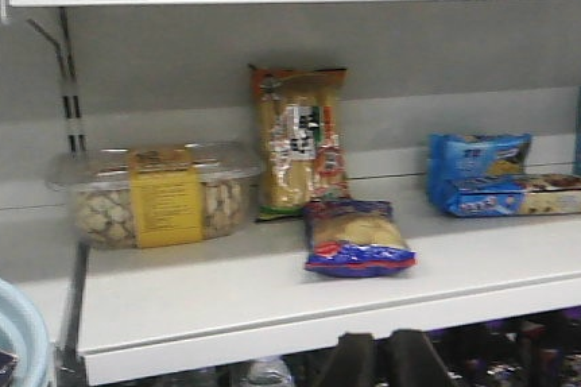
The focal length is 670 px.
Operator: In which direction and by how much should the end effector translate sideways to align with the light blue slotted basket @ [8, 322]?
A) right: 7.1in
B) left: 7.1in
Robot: B
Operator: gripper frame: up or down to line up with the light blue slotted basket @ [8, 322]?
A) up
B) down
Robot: B
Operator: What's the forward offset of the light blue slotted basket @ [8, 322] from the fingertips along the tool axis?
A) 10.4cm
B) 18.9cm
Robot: B
